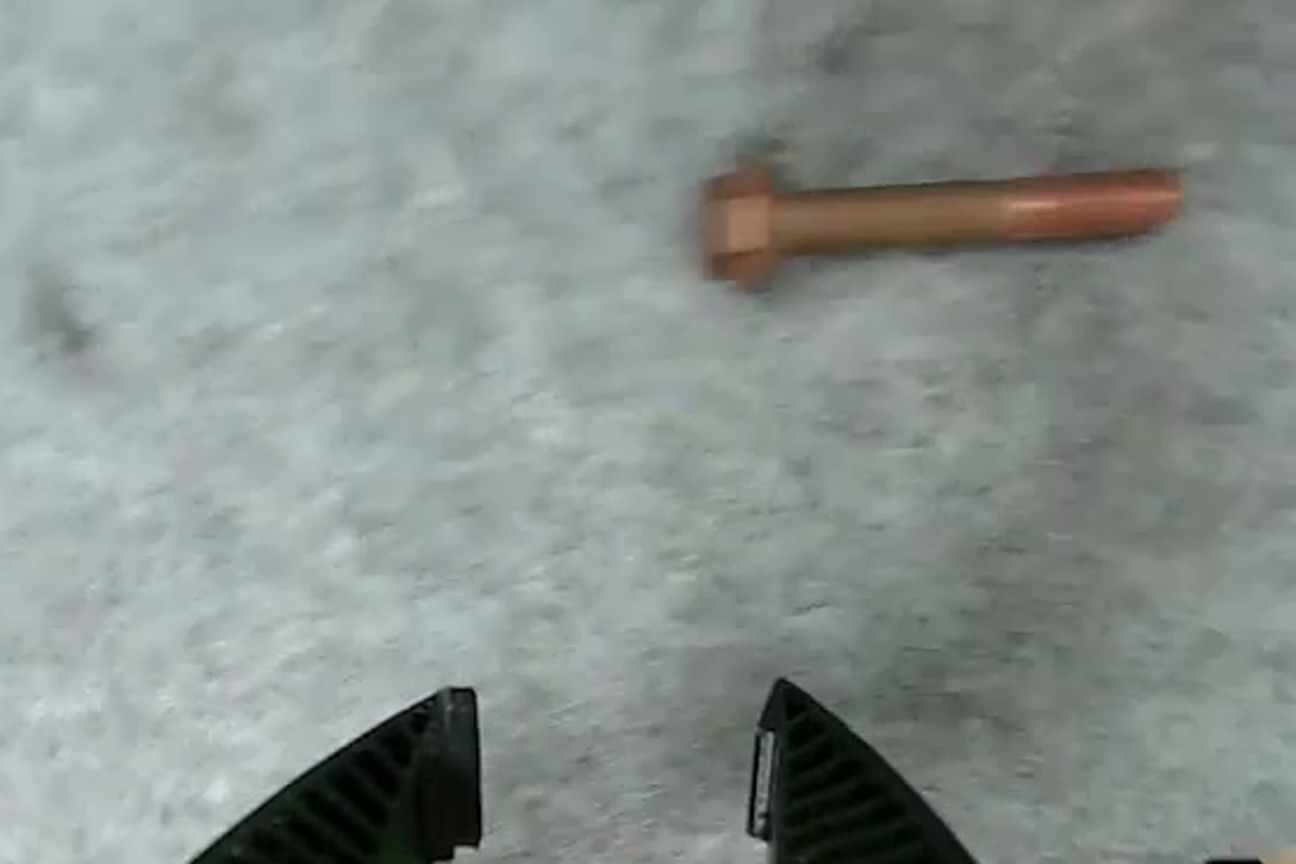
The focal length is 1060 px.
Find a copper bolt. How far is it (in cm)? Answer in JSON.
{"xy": [939, 213], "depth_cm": 17.1}
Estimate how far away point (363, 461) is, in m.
0.201
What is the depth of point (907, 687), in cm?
22.3
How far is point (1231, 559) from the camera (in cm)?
20.6
